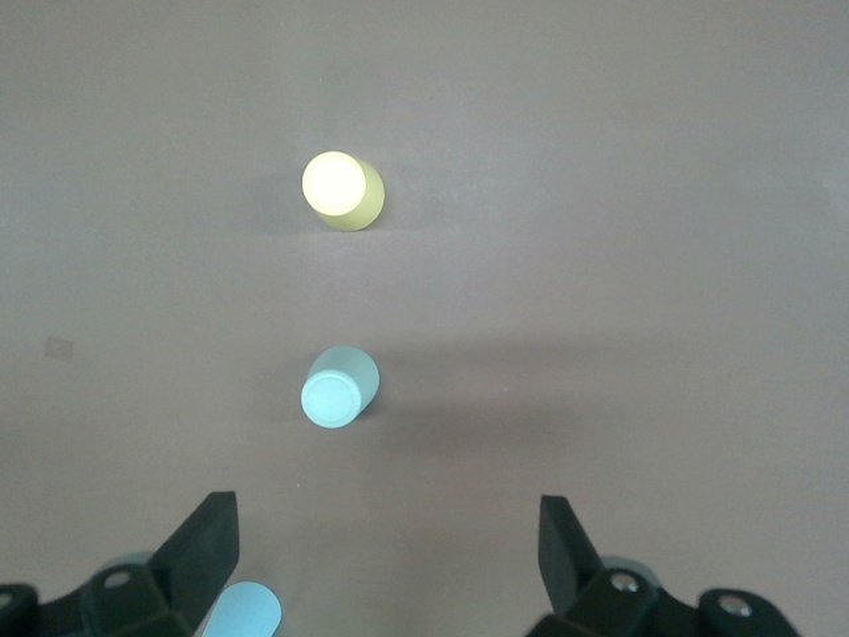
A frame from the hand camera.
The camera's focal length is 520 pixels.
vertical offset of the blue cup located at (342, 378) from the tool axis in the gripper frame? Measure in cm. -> 3 centimeters down
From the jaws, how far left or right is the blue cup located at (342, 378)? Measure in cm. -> 6 centimeters to the left
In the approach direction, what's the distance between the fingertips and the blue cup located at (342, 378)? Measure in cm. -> around 31 centimeters
